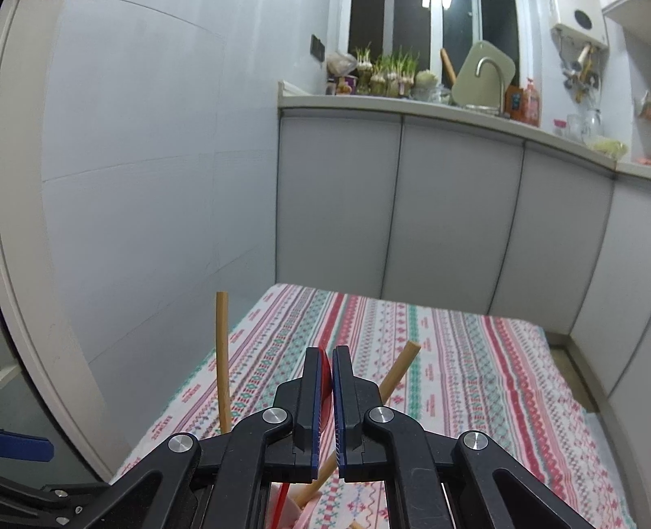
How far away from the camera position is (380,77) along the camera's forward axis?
3.941 feet

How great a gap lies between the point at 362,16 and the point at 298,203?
3.874 ft

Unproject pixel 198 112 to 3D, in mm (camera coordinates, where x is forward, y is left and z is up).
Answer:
(531, 266, 338)

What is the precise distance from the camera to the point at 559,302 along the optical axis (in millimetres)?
910

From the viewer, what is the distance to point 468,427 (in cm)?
31.7

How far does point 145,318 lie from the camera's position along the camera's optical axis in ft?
1.660

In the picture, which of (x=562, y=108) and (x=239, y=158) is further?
(x=562, y=108)

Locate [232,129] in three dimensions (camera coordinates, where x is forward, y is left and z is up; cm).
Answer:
(66.2, 22.8, 35.4)

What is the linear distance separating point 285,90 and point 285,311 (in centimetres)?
70.8

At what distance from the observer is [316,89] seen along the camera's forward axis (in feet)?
3.572

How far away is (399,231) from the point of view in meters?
0.944

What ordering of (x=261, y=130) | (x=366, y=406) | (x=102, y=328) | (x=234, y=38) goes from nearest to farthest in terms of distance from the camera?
(x=366, y=406), (x=102, y=328), (x=234, y=38), (x=261, y=130)

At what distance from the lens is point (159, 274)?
0.531m

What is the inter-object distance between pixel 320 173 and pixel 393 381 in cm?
85.9

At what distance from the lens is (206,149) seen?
58.8cm

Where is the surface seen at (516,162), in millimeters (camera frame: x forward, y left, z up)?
(780, -605, 354)

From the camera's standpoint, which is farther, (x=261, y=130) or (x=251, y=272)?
(x=251, y=272)

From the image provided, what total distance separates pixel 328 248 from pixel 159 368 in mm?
647

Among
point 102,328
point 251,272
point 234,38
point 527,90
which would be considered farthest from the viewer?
point 527,90

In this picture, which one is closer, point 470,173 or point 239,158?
point 239,158

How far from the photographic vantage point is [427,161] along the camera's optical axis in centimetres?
84.3

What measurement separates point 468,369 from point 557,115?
1596 mm

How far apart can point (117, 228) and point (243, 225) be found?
41.8cm
